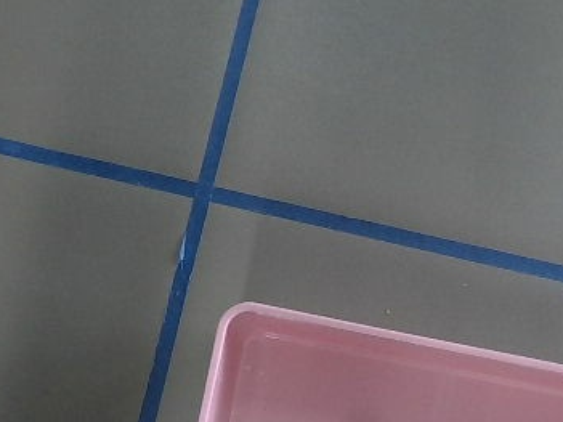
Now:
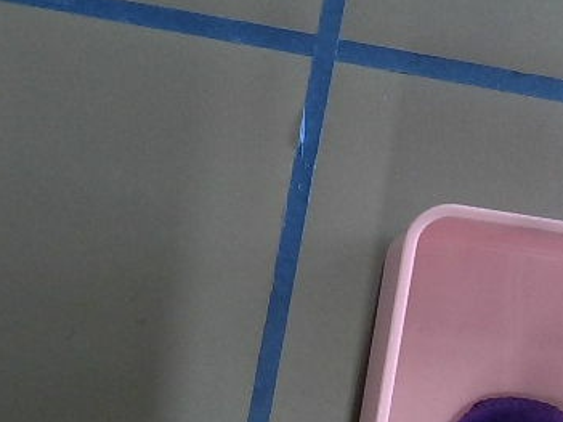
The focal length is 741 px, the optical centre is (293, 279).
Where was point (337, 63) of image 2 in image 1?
[211, 203]
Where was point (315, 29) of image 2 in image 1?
[196, 178]
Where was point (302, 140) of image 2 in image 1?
[182, 258]
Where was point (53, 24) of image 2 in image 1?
[2, 165]
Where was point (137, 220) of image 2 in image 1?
[51, 312]
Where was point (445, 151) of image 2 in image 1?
[289, 272]
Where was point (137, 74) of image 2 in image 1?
[61, 204]
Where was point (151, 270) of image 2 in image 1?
[58, 351]
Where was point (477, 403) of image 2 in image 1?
out of view
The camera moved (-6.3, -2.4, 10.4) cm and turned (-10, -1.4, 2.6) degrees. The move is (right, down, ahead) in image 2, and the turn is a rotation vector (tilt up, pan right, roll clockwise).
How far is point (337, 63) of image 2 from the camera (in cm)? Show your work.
In image 1: (211, 203)
Lens distortion: small
With the camera's turn undone = (211, 203) rotated by (10, 1.4, -2.6) degrees = (220, 73)
Disparity in x = 220 − 337 = -117 px
Pixels from centre = 220 − 293 = -73 px
Depth = (focal length × move right − pixels from centre × move ahead) / disparity = (741 × (-6.3) − (-73) × 10.4) / (-117) = (-4668.3 − (-759.2)) / (-117) = -3909.1 / (-117) = 33.4 cm
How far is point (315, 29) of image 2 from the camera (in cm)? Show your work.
In image 1: (196, 178)
Lens distortion: small
With the camera's turn undone = (196, 178) rotated by (10, 1.4, -2.6) degrees = (203, 47)
Disparity in x = 203 − 315 = -112 px
Pixels from centre = 203 − 293 = -90 px
Depth = (focal length × move right − pixels from centre × move ahead) / disparity = (741 × (-6.3) − (-90) × 10.4) / (-112) = (-4668.3 − (-936)) / (-112) = -3732.3 / (-112) = 33.3 cm
